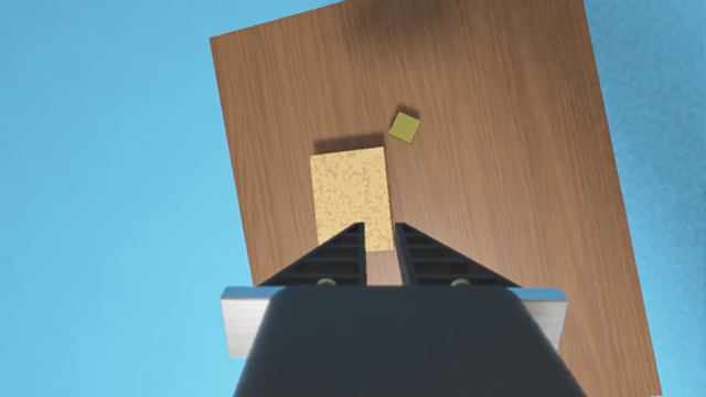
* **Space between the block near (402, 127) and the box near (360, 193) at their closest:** 1.6 cm
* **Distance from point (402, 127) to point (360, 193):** 7.9 cm
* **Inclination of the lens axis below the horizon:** 81°
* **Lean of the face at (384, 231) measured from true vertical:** 90°
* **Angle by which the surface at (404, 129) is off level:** 0°
